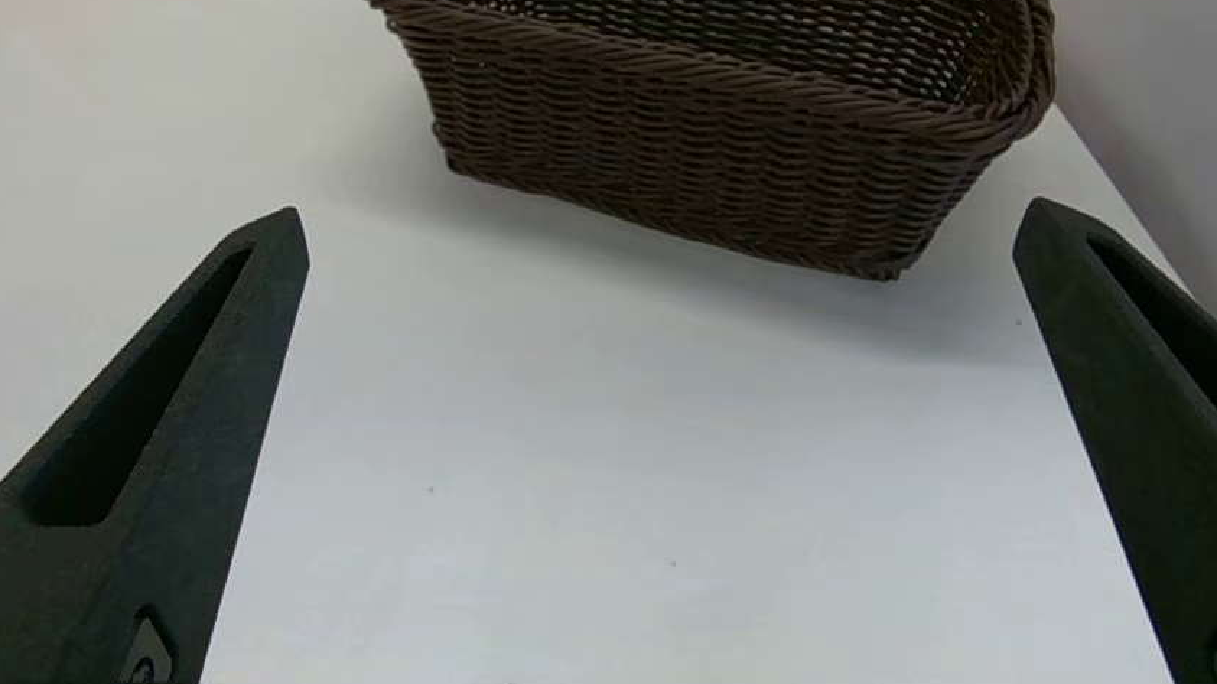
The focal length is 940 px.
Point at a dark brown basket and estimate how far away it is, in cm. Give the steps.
Position in the image: (748, 77)
Endpoints: (386, 13), (1027, 133)
Apparent span = √((1027 − 386)² + (133 − 13)²) = 652 px
Physical span ≈ 25.3 cm
Depth = focal length × physical span ÷ apparent span = 940 × 25.3 ÷ 652 = 36.5 cm
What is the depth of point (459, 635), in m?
0.276
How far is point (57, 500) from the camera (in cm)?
8.0
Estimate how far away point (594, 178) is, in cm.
42.3
